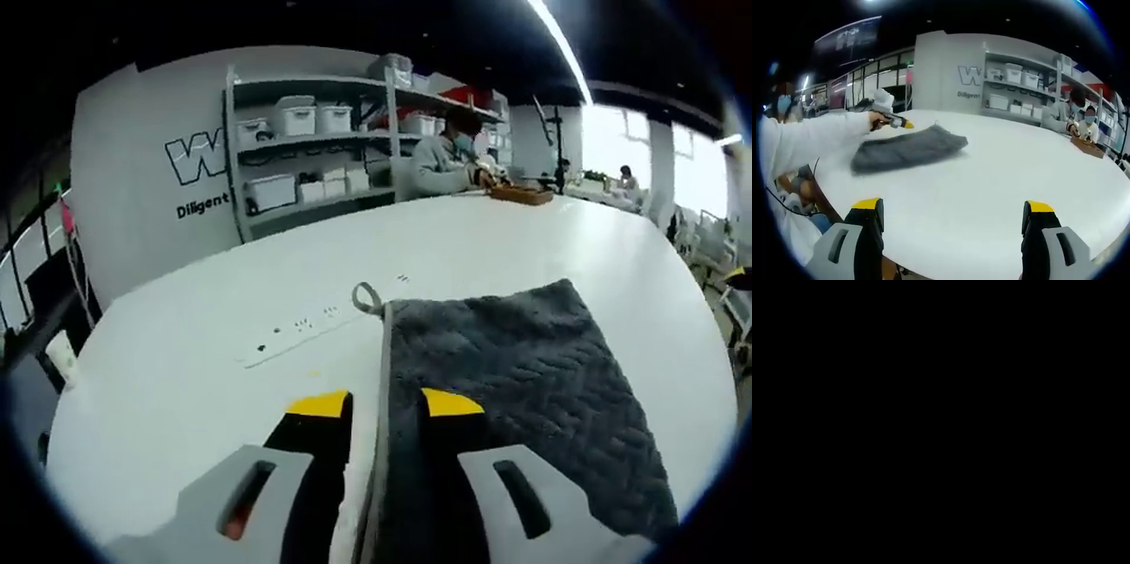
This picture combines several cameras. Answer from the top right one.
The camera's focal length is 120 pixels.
Query: Can you tell if the spot at pixel <924, 236> is more than 0.3 meters away from the camera?
Result: nope
Query: Is it the case that the spot at pixel <920, 47> lies farther from the camera than the towel at <908, 148>?
Result: yep
Query: How far back from the lens is the spot at pixel <937, 61> (m)?
Result: 2.35 meters
Query: How far is the spot at pixel <920, 47> from the towel at <908, 148> (m)?
Result: 3.06 meters
Query: am i right that the spot at pixel <1044, 177> is further from camera than the spot at pixel <887, 140>
Result: nope
Query: Let me know the depth of the spot at pixel <900, 57>. Answer in m.
Result: 2.94 meters
